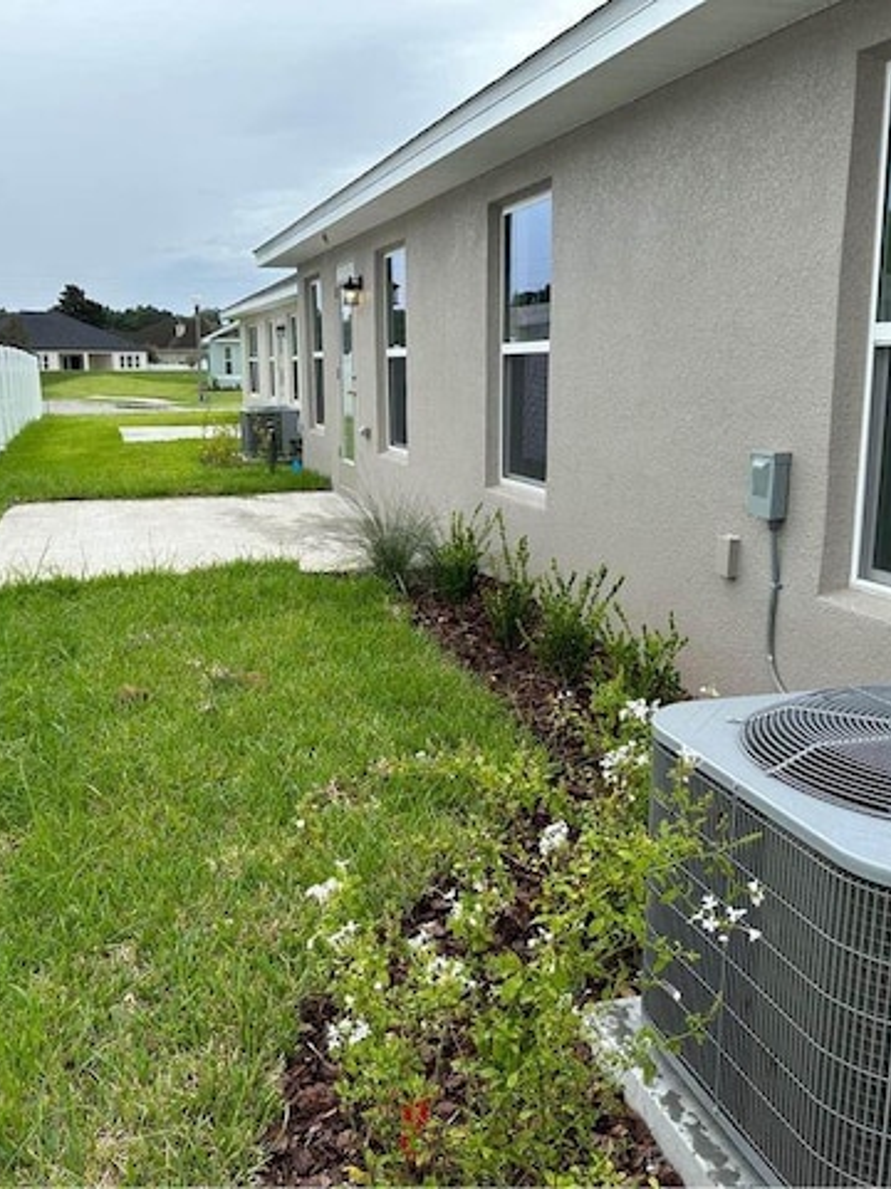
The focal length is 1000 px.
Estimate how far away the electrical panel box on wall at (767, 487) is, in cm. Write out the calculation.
Edges: (770, 451), (767, 523)
Real size ≈ 26.8 cm
Size in pixels = sqrt((770 - 767)^2 + (523 - 451)^2) = 72 px
Depth = focal length * real size / size in pixels = 1000 * 26.8 / 72 = 372.2 cm
